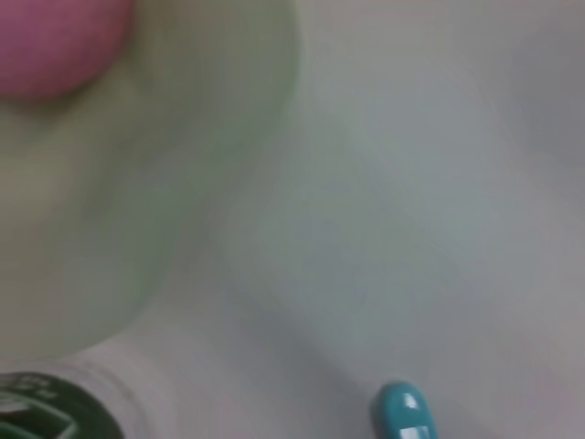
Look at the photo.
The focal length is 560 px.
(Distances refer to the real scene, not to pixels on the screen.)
distance between the point at (x=277, y=245) and the point at (x=106, y=262) = 5.6 cm.
direct distance the point at (x=232, y=78)–the point at (x=275, y=67) = 1.5 cm.
the point at (x=441, y=343) camera depth = 18.8 cm.
the point at (x=441, y=343) to the point at (x=20, y=282) dist = 14.0 cm.
the point at (x=20, y=282) depth from viewpoint = 18.1 cm.
the point at (x=107, y=319) depth estimate = 18.2 cm.
the point at (x=232, y=78) distance to camera = 18.5 cm.
the point at (x=277, y=245) camera depth = 18.7 cm.
